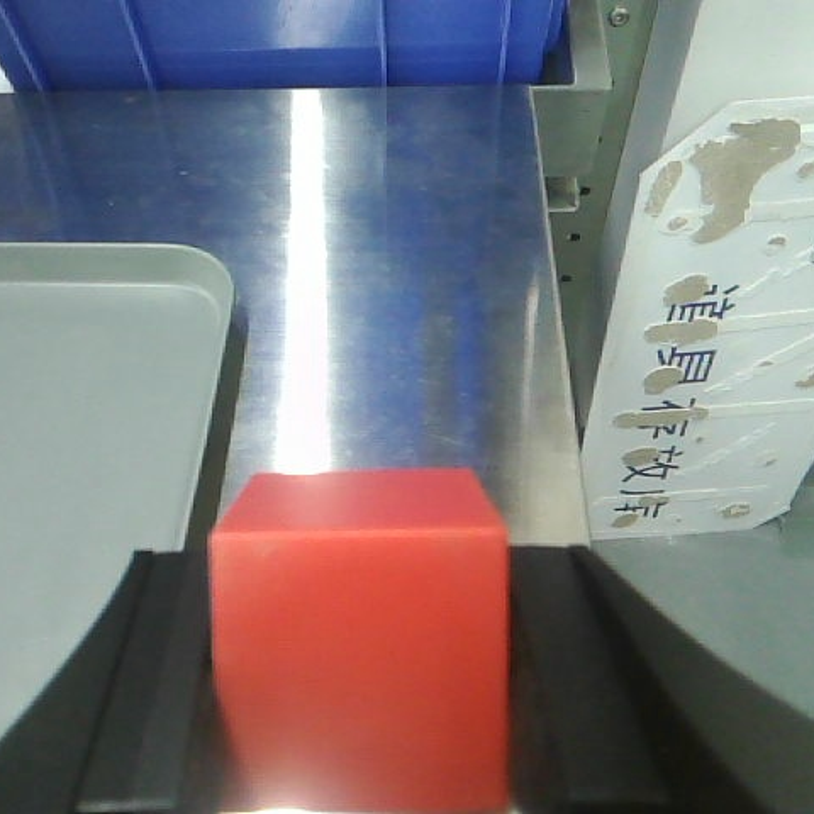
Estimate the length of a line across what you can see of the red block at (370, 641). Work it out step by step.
Actual size ≈ 3.3 cm
Endpoints: (212, 641), (509, 641)
Size in pixels = 509 - 212 = 297 px
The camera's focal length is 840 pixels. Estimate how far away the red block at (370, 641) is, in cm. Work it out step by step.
Distance = focal length * actual size / size in pixels = 840 * 3.3 / 297 = 9.3 cm
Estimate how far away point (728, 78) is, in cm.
67.0
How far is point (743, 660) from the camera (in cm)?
103.2
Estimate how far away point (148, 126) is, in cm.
46.2
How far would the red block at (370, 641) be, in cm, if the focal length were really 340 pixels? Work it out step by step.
Distance = focal length * actual size / size in pixels = 340 * 3.3 / 297 = 3.8 cm
